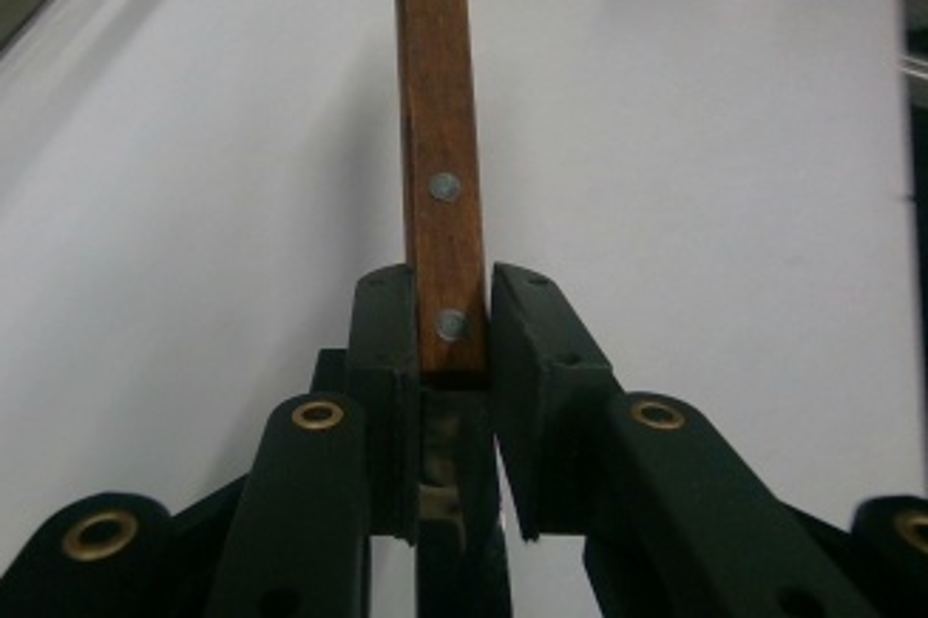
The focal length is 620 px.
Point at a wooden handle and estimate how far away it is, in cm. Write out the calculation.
Position in the image: (441, 205)
Endpoints: (404, 178), (478, 174)
Apparent size = √((478 - 404)² + (178 - 174)²) = 74 px
True size ≈ 1.2 cm
Depth = focal length × true size / apparent size = 620 × 1.2 / 74 = 10.1 cm
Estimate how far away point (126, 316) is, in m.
0.15
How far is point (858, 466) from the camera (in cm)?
14.0
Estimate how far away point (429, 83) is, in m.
0.11
